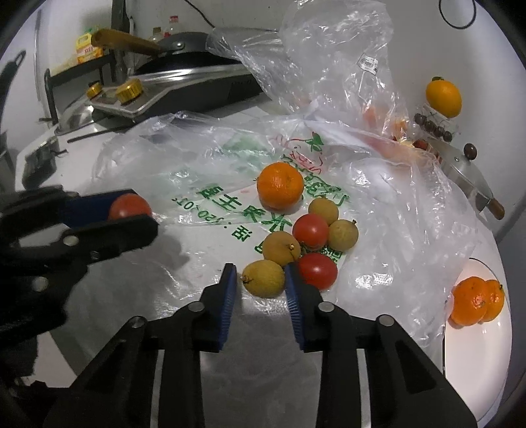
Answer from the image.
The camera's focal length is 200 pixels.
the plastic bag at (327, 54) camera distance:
20.8 centimeters
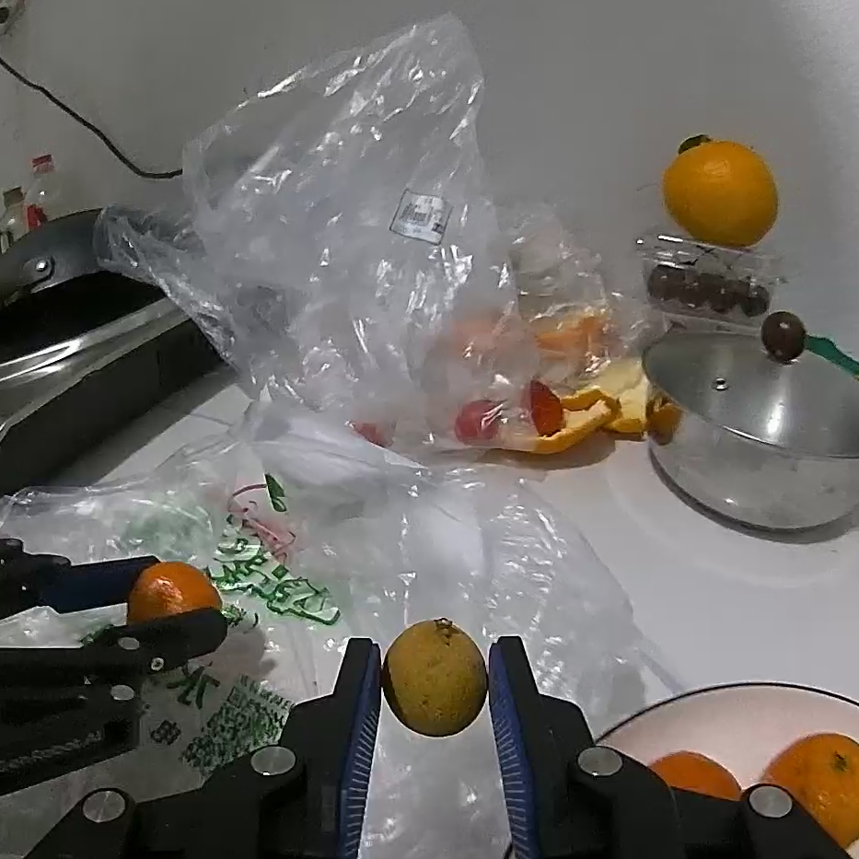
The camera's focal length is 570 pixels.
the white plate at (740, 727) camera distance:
16.8 centimeters
